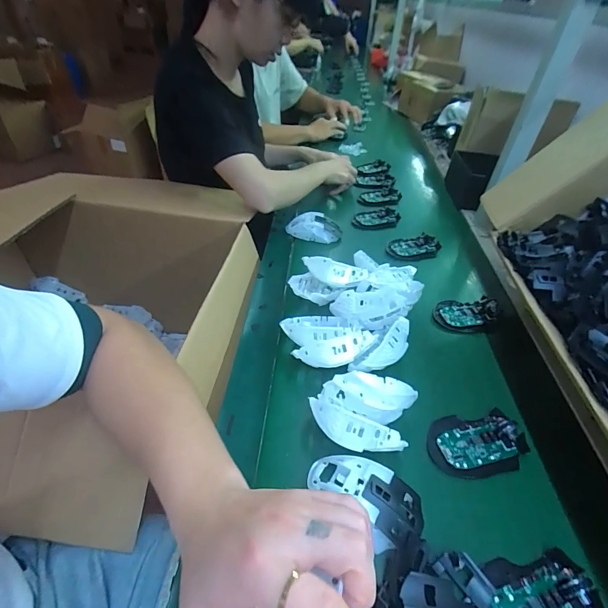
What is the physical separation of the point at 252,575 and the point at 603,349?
369 mm

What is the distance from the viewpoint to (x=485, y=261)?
2.550ft

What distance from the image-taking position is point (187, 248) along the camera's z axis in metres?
0.70

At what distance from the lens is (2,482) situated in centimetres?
37.0

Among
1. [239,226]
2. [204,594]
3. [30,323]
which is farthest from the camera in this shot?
[239,226]

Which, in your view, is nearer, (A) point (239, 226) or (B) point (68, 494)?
(B) point (68, 494)

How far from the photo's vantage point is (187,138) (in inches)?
36.72

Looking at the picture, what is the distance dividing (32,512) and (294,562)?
0.35 meters

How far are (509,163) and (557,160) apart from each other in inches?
5.90

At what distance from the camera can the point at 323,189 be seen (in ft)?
2.86

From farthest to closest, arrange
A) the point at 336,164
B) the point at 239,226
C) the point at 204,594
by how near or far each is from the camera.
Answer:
the point at 336,164, the point at 239,226, the point at 204,594

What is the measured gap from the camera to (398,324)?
0.48 meters

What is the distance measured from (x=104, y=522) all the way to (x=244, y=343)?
0.27 metres

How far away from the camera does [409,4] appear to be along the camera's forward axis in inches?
84.16

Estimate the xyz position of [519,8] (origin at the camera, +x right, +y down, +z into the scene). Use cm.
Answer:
(82.2, -112.1, 136.4)

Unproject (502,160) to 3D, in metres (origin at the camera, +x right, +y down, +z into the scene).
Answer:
(0.408, -0.294, 0.725)

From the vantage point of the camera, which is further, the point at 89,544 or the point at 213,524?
the point at 89,544

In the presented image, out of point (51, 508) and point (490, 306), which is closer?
point (51, 508)

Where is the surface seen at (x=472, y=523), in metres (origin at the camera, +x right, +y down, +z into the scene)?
(0.170, 0.221, 0.343)

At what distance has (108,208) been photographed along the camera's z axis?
2.146 ft

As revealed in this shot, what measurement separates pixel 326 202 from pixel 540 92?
18.37 inches

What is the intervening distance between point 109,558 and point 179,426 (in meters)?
0.22

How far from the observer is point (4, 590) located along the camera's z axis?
293 millimetres
